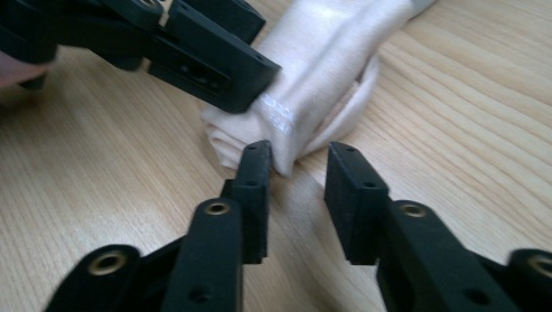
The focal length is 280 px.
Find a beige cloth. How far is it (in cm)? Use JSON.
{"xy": [324, 39], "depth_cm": 9.8}
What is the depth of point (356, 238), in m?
0.07
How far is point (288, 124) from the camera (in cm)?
8.9
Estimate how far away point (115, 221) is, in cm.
10.8
